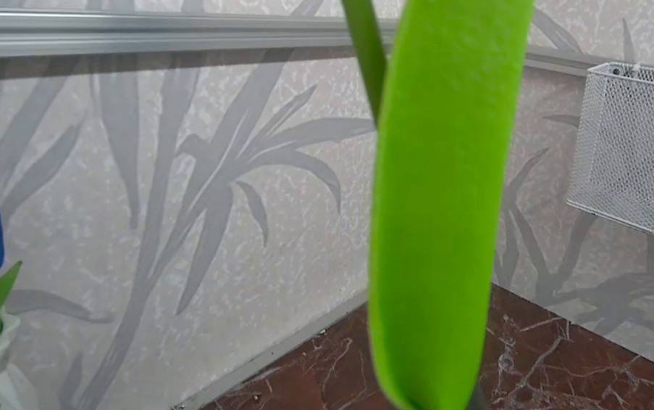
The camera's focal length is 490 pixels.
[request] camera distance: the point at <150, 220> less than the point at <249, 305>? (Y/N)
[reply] Y
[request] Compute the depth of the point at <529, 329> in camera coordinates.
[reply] 0.702 meters
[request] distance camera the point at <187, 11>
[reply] 0.507 meters
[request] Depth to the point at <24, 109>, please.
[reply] 0.458 meters
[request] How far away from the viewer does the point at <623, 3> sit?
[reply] 0.587 meters
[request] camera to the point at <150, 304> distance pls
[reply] 0.592 meters
